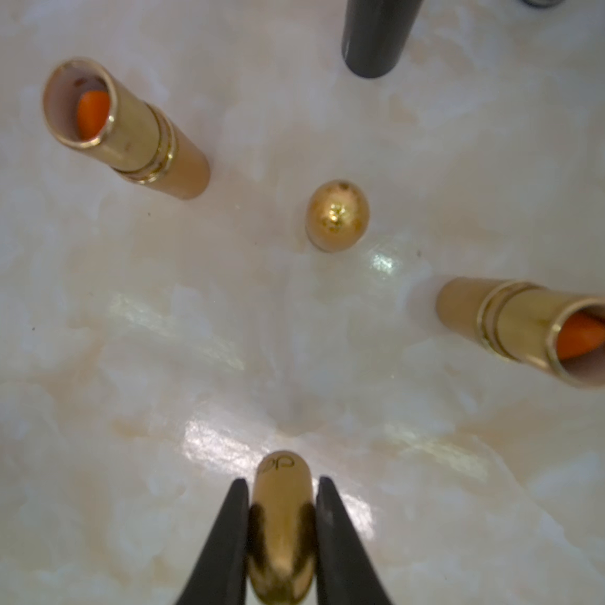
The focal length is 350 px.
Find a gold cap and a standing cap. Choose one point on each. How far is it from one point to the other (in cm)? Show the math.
Gold cap: pixel (282, 545), depth ≈ 7.6 cm
Standing cap: pixel (336, 215), depth ≈ 8.9 cm
Gap across the image ≈ 7.1 cm
Depth gap = 8.9 − 7.6 = 1.3 cm
Total distance = √(gap across the image² + depth gap²) = √(7.1² + 1.3²) = 7.2 cm
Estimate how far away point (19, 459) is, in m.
0.144
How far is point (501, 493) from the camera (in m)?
0.127
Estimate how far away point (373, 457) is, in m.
0.130
